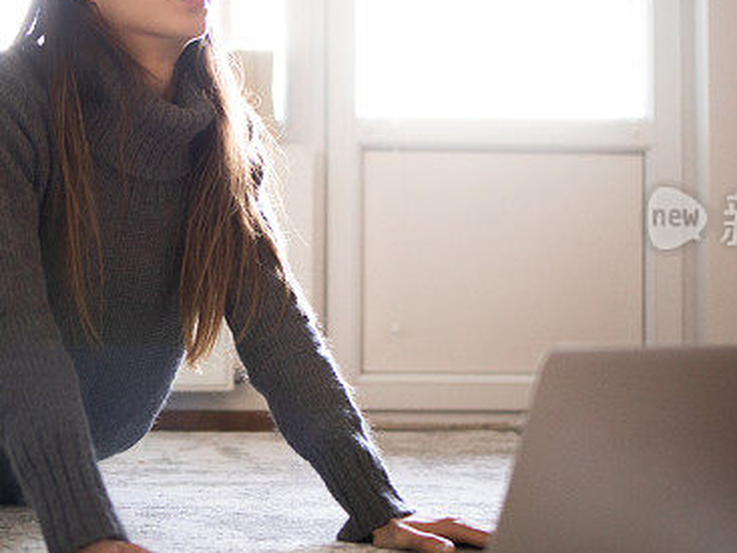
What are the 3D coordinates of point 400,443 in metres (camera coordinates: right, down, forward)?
(0.06, 0.34, 2.58)

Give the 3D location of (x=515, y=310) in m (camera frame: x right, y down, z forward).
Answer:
(0.36, 0.08, 3.08)

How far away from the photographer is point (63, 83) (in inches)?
52.5

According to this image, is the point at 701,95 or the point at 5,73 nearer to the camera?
the point at 5,73

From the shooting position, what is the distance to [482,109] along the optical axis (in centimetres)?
315

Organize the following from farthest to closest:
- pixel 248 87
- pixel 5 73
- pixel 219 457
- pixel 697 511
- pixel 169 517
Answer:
pixel 248 87
pixel 219 457
pixel 169 517
pixel 5 73
pixel 697 511

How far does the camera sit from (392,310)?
3068mm

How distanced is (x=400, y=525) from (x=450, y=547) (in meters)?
0.07

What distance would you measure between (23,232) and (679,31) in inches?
91.0

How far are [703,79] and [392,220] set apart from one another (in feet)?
2.75

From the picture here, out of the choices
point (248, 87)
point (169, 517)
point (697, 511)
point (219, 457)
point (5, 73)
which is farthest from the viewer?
point (248, 87)

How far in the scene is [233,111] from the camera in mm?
1484

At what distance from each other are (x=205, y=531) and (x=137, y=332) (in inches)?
9.7

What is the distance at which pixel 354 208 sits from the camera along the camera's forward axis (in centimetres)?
306

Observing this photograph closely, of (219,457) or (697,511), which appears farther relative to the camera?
(219,457)

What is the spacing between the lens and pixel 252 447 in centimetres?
247

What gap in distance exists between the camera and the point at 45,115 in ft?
4.31

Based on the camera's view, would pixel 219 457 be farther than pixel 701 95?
No

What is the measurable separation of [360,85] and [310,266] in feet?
1.62

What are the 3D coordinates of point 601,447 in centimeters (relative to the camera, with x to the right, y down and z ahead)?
(17, 12, 91)

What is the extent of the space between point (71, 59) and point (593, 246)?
6.41 feet

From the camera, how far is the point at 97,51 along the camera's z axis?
139 centimetres

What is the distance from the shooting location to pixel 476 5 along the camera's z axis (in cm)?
317
